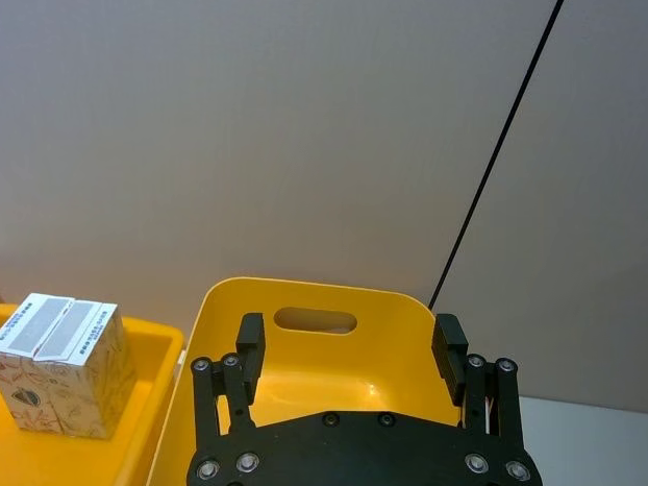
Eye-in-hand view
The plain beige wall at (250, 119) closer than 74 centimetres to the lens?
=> Yes
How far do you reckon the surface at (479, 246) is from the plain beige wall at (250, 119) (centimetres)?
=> 21.7
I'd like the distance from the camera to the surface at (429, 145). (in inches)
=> 12.0
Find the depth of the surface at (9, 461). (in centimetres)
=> 31.5
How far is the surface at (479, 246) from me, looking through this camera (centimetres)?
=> 35.3
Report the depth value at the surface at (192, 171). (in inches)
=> 12.7
